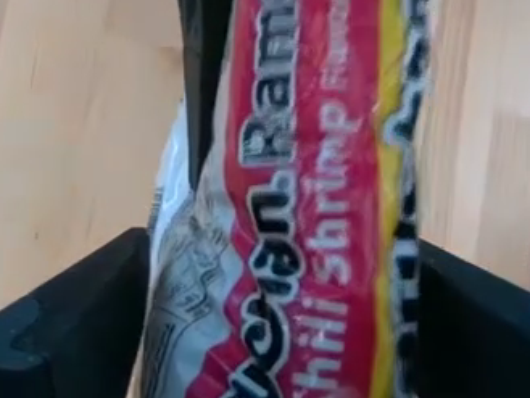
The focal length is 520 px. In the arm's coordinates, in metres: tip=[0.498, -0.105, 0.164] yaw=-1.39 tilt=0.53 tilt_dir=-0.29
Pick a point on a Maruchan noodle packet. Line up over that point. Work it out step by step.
Maruchan noodle packet: pixel (279, 347)
Where the gripper would land: (262, 247)
Error right in the image: about -0.009 m (measured parallel to the ground, though from here the point appears right of the landing spot)
Error up in the image: about -0.012 m
Image right, in the arm's axes = (cos(yaw), sin(yaw)) = (cos(-1.39), sin(-1.39)) = (0.180, -0.984)
Image up, in the arm's axes = (-sin(yaw), cos(yaw)) = (0.984, 0.180)
Move = error right * image right + error up * image up = -0.009 * (0.180, -0.984) + (-0.012) * (0.984, 0.180) = (-0.013, 0.007) m
Target = tip + move = (0.498, -0.105) + (-0.013, 0.007) = (0.485, -0.098) m
Distance to move = sqrt((-0.013)^2 + 0.007^2) = 0.015 m
Already lined up (within 0.02 m)? 0.015 < 0.02, so yes
